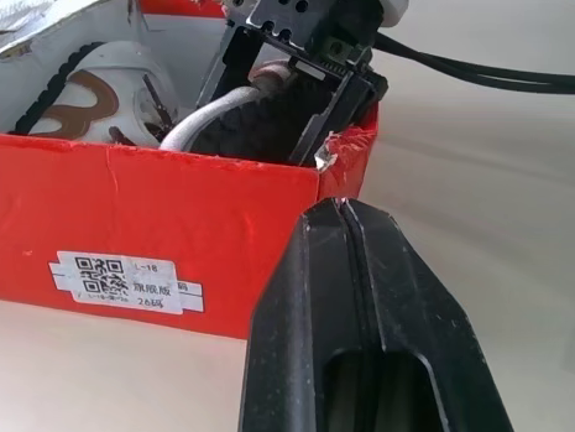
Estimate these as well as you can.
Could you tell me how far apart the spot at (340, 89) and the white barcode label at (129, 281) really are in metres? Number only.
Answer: 0.109
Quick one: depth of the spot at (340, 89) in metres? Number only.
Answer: 0.190
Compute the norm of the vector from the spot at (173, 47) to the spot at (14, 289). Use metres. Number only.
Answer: 0.175
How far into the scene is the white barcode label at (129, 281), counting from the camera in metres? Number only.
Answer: 0.181
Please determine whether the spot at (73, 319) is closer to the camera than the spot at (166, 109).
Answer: yes
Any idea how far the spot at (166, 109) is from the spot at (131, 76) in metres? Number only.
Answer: 0.025
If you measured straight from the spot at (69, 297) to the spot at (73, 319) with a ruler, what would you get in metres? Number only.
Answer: 0.009
